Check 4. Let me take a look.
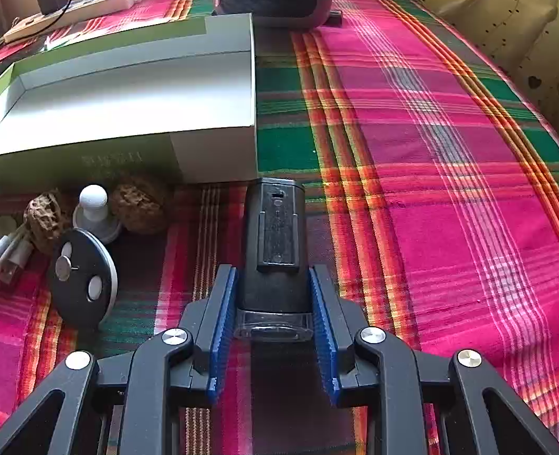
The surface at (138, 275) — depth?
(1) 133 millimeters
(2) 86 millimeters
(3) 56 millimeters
1
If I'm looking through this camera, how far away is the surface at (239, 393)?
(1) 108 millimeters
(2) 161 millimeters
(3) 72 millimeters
1
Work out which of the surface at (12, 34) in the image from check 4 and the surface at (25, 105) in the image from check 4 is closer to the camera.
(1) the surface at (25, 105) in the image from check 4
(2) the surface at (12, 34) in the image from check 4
1
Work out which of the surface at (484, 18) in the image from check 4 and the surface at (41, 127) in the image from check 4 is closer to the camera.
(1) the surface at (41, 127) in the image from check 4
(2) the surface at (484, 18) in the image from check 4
1
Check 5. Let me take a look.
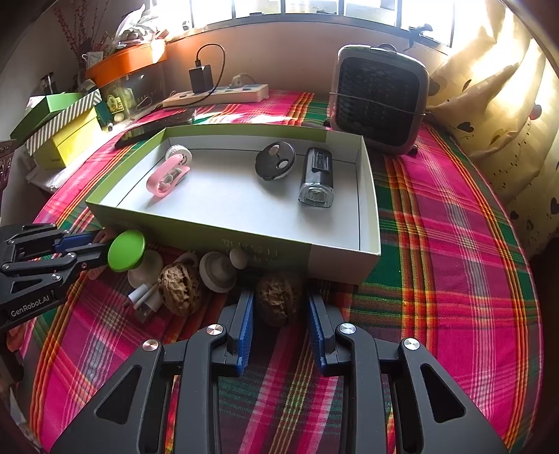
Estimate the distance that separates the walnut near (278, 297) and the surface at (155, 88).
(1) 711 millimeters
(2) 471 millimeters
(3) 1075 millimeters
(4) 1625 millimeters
1
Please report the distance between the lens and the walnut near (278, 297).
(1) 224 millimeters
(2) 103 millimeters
2
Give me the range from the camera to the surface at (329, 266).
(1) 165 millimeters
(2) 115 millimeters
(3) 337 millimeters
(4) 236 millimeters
2
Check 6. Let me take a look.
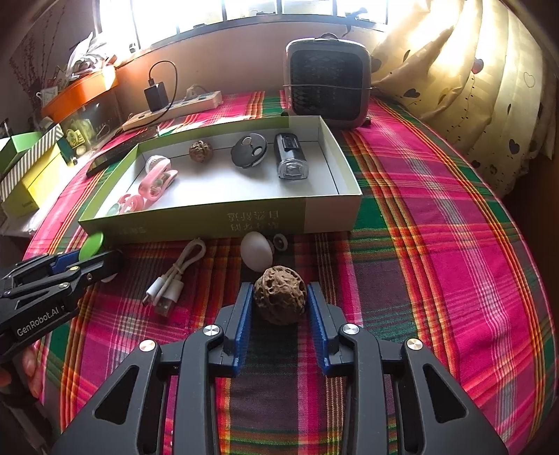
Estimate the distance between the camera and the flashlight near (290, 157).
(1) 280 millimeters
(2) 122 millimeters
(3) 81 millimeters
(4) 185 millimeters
4
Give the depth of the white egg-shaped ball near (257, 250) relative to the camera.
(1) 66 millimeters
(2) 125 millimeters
2
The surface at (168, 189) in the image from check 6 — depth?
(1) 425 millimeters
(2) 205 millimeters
2
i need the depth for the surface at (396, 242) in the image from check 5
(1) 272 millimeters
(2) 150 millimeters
2
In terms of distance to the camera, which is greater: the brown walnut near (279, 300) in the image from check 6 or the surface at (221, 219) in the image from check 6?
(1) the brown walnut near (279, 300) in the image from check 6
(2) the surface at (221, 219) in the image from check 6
2
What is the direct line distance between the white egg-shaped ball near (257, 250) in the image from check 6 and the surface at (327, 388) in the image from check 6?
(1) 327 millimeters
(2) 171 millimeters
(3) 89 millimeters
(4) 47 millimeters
3
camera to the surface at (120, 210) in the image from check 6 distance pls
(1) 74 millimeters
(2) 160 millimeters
2
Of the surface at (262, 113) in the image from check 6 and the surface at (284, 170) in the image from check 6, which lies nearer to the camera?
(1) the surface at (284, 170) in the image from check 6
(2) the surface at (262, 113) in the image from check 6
1
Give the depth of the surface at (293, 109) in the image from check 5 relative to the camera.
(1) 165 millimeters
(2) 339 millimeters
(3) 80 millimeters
2
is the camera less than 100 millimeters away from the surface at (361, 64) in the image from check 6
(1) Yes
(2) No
2
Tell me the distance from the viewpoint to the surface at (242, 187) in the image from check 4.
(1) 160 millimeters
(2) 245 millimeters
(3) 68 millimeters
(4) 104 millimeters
1
